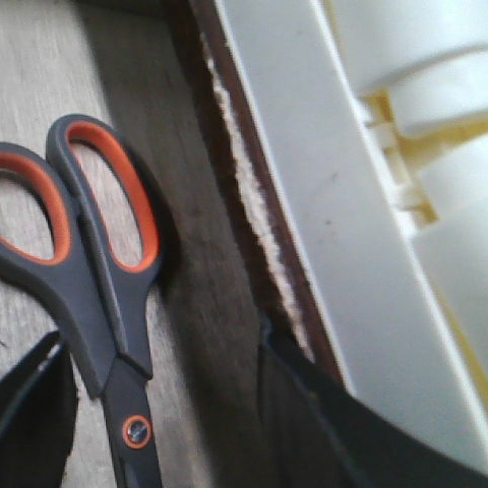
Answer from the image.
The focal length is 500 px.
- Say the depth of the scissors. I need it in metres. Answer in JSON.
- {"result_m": 0.171}
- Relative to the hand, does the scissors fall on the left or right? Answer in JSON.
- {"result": "left"}
